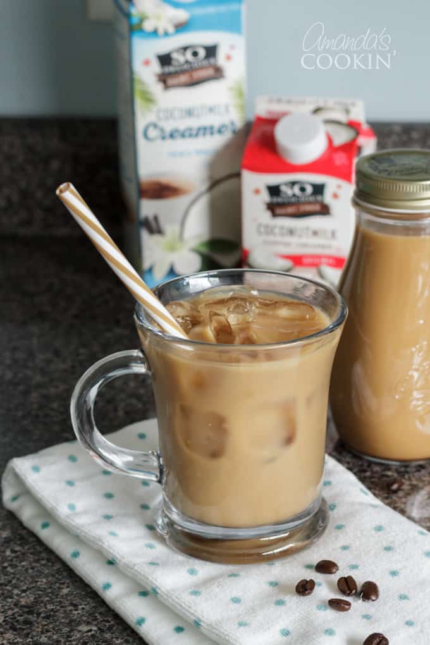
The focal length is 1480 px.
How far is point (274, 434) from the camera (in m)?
0.572
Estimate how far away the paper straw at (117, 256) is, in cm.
56.6
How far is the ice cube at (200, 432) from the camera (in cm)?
57.4
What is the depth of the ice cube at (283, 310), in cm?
59.6
